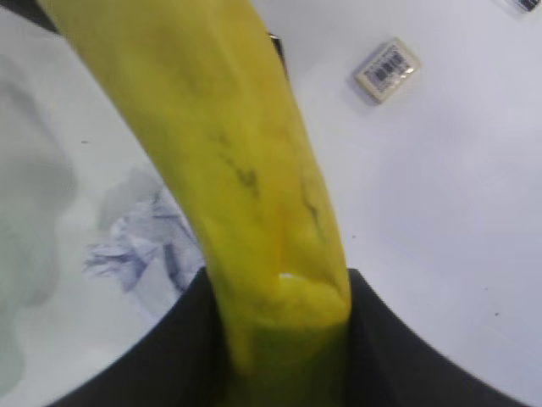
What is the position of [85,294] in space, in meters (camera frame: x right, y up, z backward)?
(-0.121, -0.068, -0.272)

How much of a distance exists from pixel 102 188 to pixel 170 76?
8.40 inches

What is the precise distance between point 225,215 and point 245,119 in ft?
0.062

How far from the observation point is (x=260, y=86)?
0.078 m

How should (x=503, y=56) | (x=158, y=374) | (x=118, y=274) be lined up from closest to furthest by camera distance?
(x=158, y=374), (x=503, y=56), (x=118, y=274)

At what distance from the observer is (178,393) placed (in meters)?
0.065

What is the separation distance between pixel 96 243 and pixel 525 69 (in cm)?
28.1

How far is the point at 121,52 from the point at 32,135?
230 millimetres

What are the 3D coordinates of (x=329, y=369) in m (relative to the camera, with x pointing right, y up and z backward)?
(0.013, -0.040, -0.094)

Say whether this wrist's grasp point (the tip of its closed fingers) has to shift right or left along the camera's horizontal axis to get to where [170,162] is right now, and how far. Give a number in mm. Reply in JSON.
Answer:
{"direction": "left", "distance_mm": 21}

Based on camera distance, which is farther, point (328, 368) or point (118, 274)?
point (118, 274)

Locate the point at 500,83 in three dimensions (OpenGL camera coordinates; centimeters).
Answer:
(13.5, 6.2, -24.6)

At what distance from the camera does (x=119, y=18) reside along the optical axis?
69 mm

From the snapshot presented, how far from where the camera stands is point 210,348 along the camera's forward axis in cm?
9.2

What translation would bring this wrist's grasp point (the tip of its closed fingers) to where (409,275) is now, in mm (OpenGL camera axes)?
(83, -22, -139)

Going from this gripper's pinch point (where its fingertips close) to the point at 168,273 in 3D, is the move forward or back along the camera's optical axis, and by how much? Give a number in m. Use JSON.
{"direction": "forward", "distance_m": 0.147}

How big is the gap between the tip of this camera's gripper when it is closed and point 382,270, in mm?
156

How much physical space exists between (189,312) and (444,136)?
0.209 m

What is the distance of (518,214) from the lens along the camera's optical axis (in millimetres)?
252

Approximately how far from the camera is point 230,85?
7.5 cm

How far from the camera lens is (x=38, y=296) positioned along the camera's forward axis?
0.273 metres

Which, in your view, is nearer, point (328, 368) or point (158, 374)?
point (158, 374)

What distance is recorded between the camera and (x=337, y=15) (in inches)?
9.76

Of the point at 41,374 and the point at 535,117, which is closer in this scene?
the point at 535,117

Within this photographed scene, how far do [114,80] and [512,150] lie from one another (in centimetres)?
24.5

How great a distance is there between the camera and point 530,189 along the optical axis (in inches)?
9.87

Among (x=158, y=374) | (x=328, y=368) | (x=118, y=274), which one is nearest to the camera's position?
(x=158, y=374)
